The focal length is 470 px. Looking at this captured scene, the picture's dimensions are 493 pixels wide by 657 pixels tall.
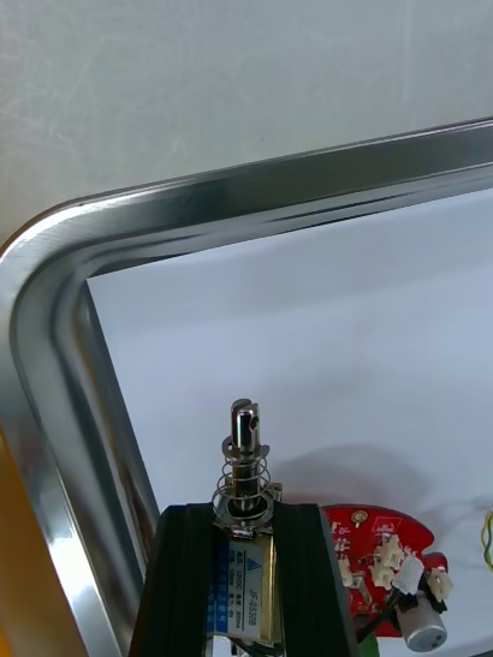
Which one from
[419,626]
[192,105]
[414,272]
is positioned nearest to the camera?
[192,105]

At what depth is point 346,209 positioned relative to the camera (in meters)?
0.150

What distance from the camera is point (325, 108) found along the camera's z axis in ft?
0.468

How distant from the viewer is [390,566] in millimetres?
180

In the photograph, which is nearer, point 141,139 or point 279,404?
point 141,139

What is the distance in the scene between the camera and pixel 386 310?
0.539 ft

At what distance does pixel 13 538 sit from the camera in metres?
0.177

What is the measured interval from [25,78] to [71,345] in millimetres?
79

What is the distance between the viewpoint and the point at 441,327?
16.9cm

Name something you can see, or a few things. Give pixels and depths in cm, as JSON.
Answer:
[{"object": "round red circuit board", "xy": [384, 548], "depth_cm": 17.8}]

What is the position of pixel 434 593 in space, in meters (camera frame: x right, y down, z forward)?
(0.072, 0.102, 0.188)

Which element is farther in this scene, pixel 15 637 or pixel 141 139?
pixel 15 637

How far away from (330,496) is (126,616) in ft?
0.269

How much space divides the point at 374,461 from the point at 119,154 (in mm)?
142

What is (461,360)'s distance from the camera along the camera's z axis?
17.4 cm

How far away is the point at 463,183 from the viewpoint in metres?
0.151

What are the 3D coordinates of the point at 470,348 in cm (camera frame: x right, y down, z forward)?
(8.2, 0.7, 17.3)
